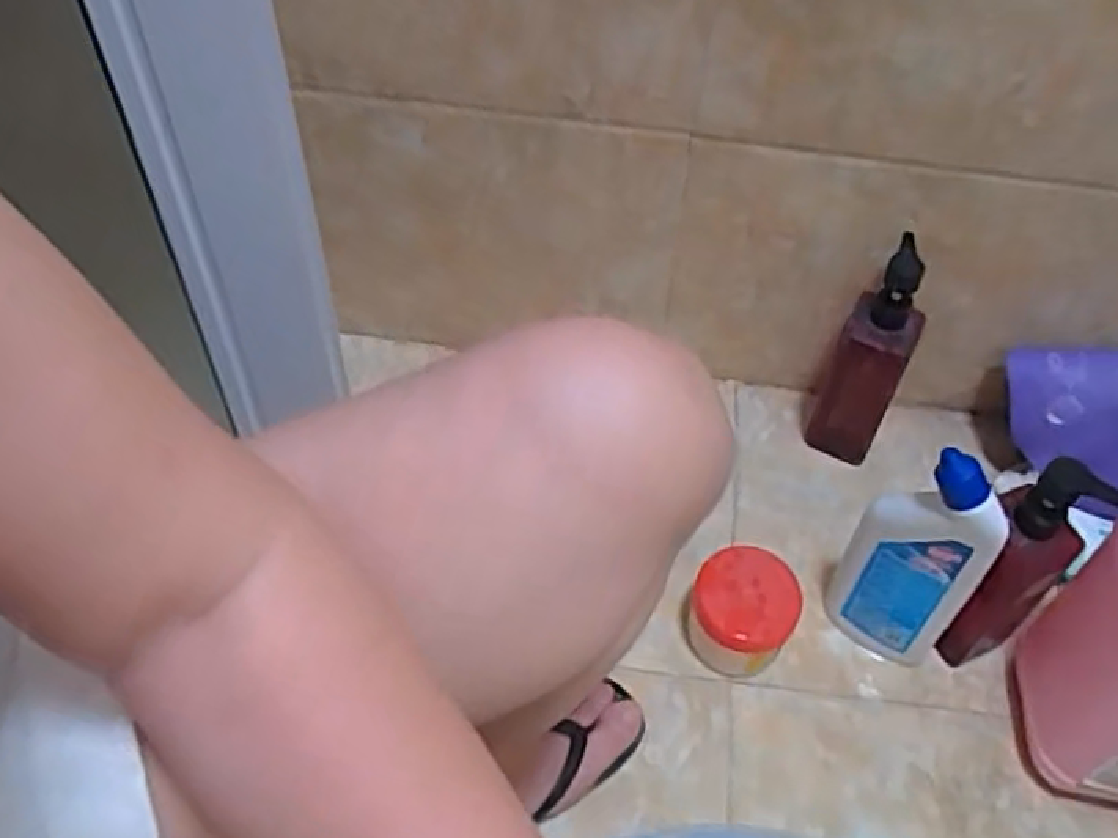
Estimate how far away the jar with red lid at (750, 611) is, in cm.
67.0
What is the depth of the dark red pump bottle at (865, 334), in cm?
70.9
